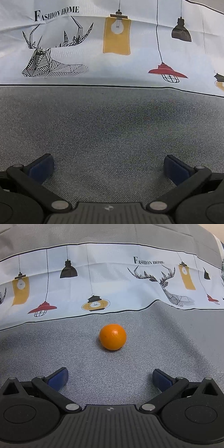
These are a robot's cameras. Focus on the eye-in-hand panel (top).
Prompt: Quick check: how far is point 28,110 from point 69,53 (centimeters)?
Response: Roughly 17.9 cm.

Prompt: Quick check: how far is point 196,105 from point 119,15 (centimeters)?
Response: Roughly 26.7 cm.

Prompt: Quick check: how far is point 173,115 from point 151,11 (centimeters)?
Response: Roughly 29.2 cm.

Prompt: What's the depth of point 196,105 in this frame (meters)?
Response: About 0.230 m.

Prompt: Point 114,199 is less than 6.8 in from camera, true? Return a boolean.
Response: true

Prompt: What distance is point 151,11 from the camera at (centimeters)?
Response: Approximately 35.1 cm.

